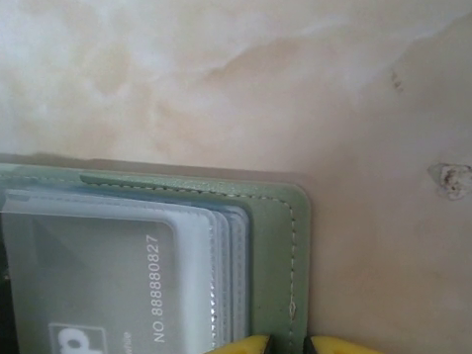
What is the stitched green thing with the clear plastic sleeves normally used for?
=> It is used to store and carry cards.
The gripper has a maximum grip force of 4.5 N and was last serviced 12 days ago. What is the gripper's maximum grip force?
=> The gripper's maximum grip force is 4.5 N.
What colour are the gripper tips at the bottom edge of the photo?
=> Yellow
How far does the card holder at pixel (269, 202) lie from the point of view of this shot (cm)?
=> 8
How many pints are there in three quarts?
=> There are six pints in three quarts.
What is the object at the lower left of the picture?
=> A card holder
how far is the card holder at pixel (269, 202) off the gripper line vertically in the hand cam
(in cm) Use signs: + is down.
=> -4
